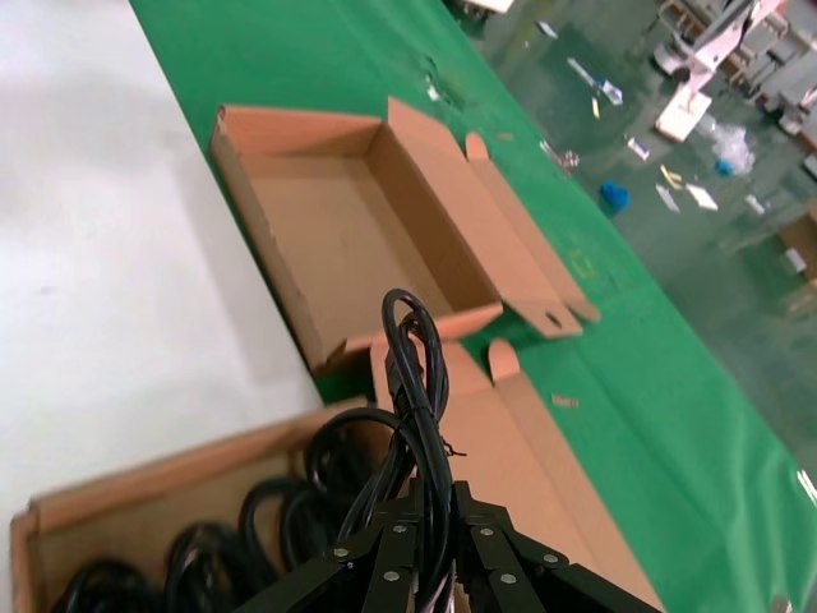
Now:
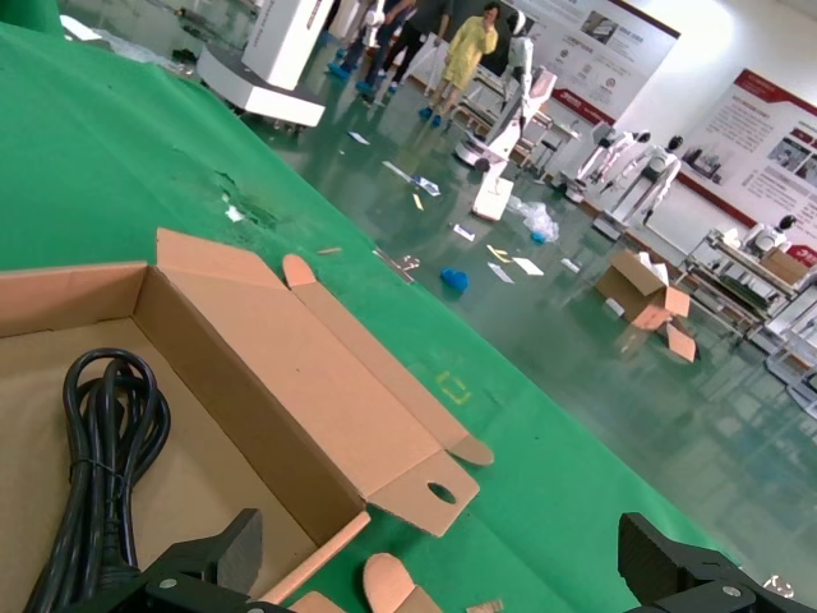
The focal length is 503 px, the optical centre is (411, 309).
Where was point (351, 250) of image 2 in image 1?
[521, 138]
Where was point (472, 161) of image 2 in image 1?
[671, 69]
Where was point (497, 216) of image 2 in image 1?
[681, 136]
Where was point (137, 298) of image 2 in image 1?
[370, 144]
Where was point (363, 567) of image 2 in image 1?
[489, 345]
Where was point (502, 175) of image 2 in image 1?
[702, 89]
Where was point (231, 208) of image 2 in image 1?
[431, 89]
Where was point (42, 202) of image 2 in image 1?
[311, 67]
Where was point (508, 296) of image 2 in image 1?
[671, 227]
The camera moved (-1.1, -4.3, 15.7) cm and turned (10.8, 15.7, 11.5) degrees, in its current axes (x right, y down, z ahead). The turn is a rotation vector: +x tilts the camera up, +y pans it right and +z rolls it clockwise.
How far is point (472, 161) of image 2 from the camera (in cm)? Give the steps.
Same point in image 1: (671, 69)
Lens distortion: small
Corrected for the turn = (671, 69) rotated by (-10.8, -15.7, -11.5) degrees = (468, 164)
Parallax in x = 468 - 472 = -4 px, too small to triangulate
Depth ≈ 548.9 cm
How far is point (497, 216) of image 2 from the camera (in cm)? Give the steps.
Same point in image 1: (681, 136)
Lens distortion: small
Corrected for the turn = (681, 136) rotated by (-10.8, -15.7, -11.5) degrees = (490, 217)
Parallax in x = 490 - 497 = -7 px, too small to triangulate
Depth ≈ 419.9 cm
